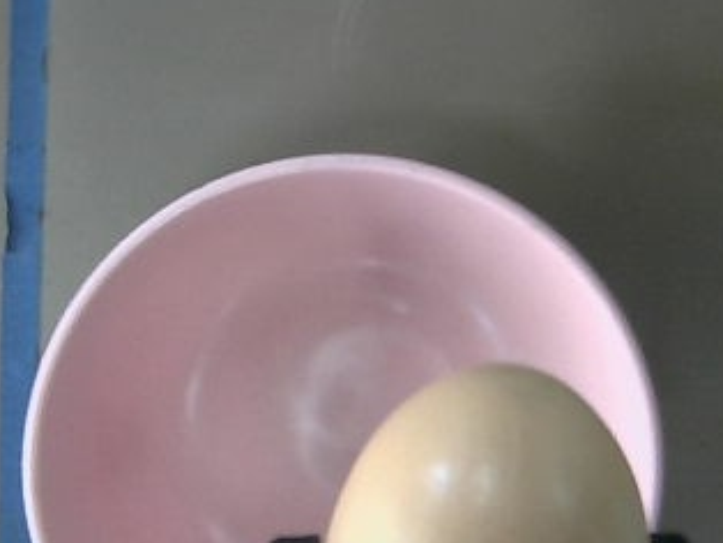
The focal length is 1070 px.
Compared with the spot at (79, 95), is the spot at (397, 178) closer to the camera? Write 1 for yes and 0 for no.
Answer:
1
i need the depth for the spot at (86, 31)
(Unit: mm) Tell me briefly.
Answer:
That's 271 mm.
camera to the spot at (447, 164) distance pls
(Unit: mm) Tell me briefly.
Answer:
272 mm or so.
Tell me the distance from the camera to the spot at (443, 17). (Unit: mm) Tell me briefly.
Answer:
The depth is 267 mm.
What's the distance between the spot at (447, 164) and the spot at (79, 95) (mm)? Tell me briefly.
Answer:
~96 mm
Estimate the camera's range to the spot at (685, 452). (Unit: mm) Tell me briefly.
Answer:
It's 278 mm away.
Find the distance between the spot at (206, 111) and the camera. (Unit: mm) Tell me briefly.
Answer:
Maybe 273 mm.
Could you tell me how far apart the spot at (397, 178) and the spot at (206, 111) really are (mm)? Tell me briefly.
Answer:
Roughly 74 mm.
